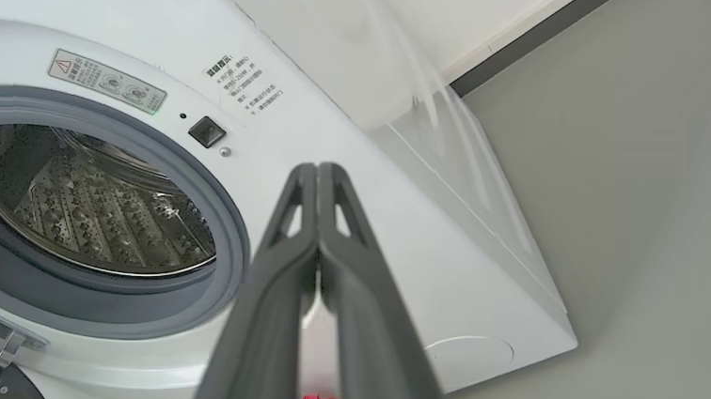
How much farther from the viewer is the spot at 488,231 than the spot at 170,43 (metres)? Roughly is fine. Answer in JSON. Answer: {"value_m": 0.21}
Find the distance between the spot at 431,231 and the camera. (in metres) Roughly is fine. Answer in JSON. Answer: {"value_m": 0.41}
I need to know: is the spot at 334,34 nearer the camera than the spot at 483,215 is? Answer in JSON. Answer: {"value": true}
Please determine whether the spot at 568,163 is closer to the camera than the spot at 131,78. Answer in JSON. Answer: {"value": false}
The spot at 483,215 and the spot at 568,163: distance (metres)? Roughly is fine. Answer in JSON. Answer: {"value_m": 0.30}
If you stretched a string from the spot at 131,78 straight to the spot at 431,231, how long would it be (metres)? Roughly is fine. Answer in JSON. Answer: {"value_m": 0.27}
